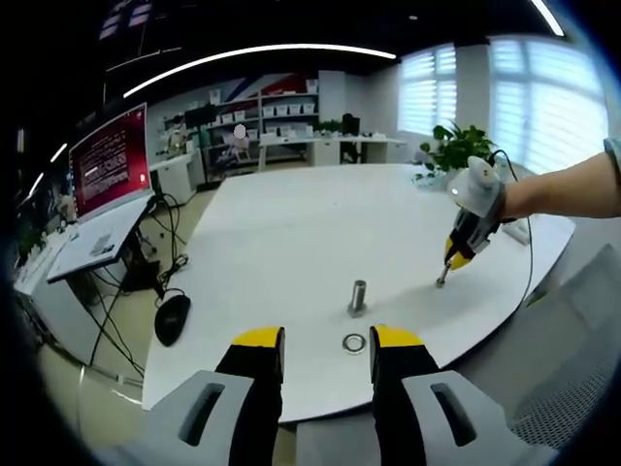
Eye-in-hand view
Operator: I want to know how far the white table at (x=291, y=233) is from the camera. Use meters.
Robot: Depth: 0.559m.
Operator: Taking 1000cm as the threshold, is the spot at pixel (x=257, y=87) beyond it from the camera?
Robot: no
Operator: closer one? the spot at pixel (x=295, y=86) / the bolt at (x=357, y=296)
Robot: The bolt at (x=357, y=296) sits closer.
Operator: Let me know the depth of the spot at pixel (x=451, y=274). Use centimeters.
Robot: The camera is 39.4cm from the spot at pixel (x=451, y=274).
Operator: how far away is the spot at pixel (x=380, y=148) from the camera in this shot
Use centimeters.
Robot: 351.4cm from the camera.
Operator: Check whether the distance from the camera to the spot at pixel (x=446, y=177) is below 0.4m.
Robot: no
